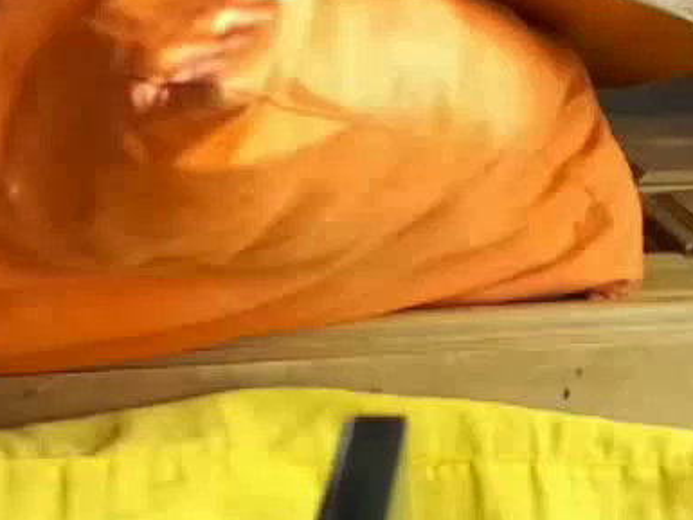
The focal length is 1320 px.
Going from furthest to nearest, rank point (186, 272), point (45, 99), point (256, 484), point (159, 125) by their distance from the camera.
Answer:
point (256, 484), point (186, 272), point (45, 99), point (159, 125)

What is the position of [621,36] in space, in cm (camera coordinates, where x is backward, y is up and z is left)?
(-55.9, 9.5, -11.8)

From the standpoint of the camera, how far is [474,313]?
587 millimetres

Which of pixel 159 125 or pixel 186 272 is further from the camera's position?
pixel 186 272

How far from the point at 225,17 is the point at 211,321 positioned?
15.7cm

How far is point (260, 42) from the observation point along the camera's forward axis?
417mm

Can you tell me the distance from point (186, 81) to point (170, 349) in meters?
0.191

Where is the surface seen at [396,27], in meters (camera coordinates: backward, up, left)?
(-0.458, 0.079, -0.018)

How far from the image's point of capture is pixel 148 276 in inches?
19.17

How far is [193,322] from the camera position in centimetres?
52.2

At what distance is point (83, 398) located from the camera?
0.582m

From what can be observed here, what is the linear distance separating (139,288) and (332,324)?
10.9 cm

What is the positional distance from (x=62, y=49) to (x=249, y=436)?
0.201 metres

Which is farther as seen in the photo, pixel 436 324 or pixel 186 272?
pixel 436 324

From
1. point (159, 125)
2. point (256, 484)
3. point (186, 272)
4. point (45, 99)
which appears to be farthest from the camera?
point (256, 484)

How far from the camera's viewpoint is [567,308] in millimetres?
590

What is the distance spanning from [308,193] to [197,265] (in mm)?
53

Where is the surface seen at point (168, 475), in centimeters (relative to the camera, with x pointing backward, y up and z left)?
(-54.0, -8.7, 7.1)

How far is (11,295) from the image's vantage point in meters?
0.490

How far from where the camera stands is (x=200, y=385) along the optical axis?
0.582 m

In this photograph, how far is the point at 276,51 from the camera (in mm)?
417

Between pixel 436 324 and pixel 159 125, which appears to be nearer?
pixel 159 125

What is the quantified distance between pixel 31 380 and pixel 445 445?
17.8cm
